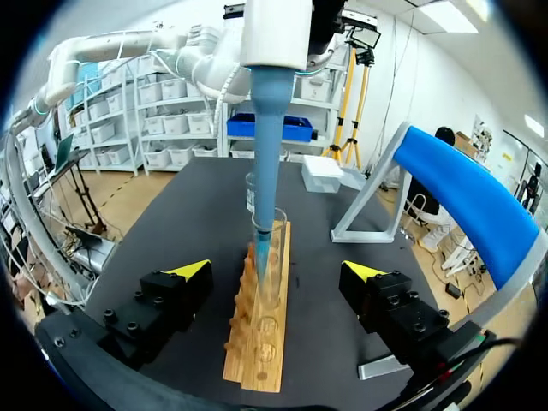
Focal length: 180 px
**Question:** Check whether the distance from the camera to the spot at pixel (402, 119) exceeds 100 cm. (yes/no)
**Answer:** yes

**Question:** Relative to the camera, is the test tube at (272, 265) nearer than the white box at (324, 170)? (yes/no)
**Answer:** yes

**Question:** Report the depth value at the wooden rack at (256, 342).
**Answer:** approx. 13.4 cm

